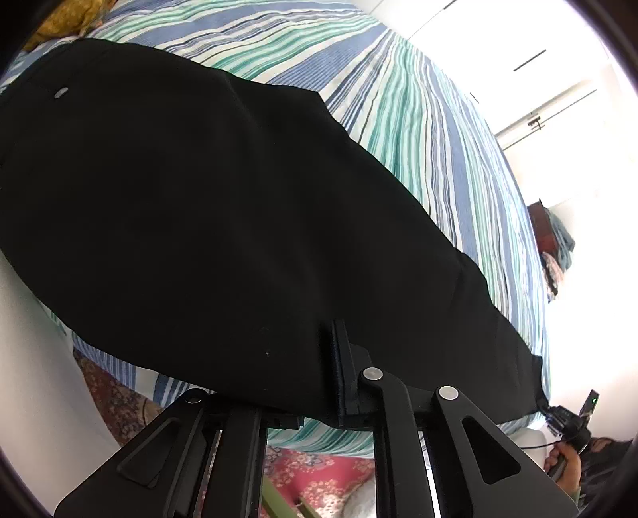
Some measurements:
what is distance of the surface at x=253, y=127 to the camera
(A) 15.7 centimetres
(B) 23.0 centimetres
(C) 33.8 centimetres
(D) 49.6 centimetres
A
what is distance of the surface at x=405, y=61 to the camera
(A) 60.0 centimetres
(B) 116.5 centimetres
A
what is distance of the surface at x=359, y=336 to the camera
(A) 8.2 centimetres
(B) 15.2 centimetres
B
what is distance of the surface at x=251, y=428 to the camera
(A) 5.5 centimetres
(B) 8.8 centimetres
A
